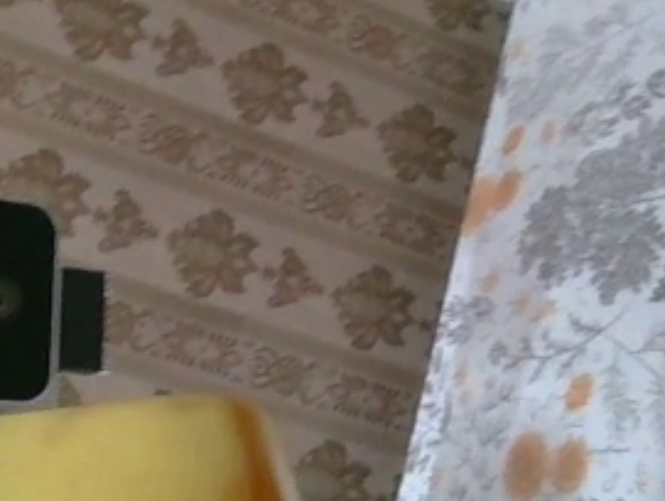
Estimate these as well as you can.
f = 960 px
Distance of the surface at (396, 11) from the lens, in cm? Answer in a sentence.
=> I'd say 80.6 cm.
From the camera, how far is the surface at (533, 151), in cm? Tell me briefly.
=> Around 64.3 cm.
From the camera, how far is the surface at (467, 45), in cm? Tell me briefly.
=> Close to 82.7 cm.
Find the depth of the surface at (479, 455). Give it in cm. Tell me briefly.
=> Roughly 58.2 cm from the viewpoint.
Is the distance from the camera to the surface at (602, 62) greater than the distance to the surface at (288, 276)? Write 1 for yes and 0 for no.
=> 0
depth of the surface at (131, 222)
Give it in cm. Answer in a sentence.
=> It's 70.4 cm away.
